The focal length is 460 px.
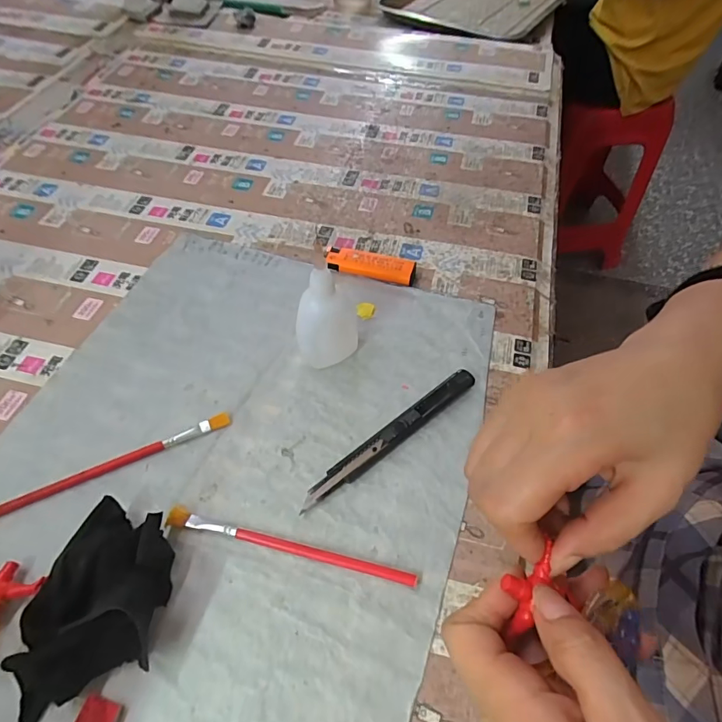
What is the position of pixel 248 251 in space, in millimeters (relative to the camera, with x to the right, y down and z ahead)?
(-102, -99, 423)

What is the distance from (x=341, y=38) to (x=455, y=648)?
76.3cm

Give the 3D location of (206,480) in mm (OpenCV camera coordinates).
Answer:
(-98, 77, 292)

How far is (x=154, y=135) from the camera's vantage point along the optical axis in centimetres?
53.7

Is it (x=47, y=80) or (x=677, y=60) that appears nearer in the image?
(x=47, y=80)

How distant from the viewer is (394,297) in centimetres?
38.5

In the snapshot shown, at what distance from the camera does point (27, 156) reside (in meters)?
0.52

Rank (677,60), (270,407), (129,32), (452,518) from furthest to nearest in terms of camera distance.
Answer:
(677,60), (129,32), (270,407), (452,518)

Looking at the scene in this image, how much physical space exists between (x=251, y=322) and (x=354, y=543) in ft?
0.64

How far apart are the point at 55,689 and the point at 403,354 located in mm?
277

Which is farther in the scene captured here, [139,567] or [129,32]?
[129,32]

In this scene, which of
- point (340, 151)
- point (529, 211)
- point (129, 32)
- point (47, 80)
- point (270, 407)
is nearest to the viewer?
point (270, 407)

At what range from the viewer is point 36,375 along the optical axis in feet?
1.14

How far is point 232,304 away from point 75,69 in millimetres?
495

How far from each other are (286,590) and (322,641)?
3.3 centimetres

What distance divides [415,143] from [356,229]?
16.4 centimetres

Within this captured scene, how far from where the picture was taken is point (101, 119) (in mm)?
555

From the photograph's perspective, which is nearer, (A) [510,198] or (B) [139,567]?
(B) [139,567]

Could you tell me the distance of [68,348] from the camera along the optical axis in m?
0.36

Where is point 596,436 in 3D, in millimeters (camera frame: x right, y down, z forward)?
(85, 27, 160)

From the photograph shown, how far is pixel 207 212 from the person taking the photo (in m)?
0.46

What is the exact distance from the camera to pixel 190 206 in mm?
465

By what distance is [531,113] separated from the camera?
0.55m
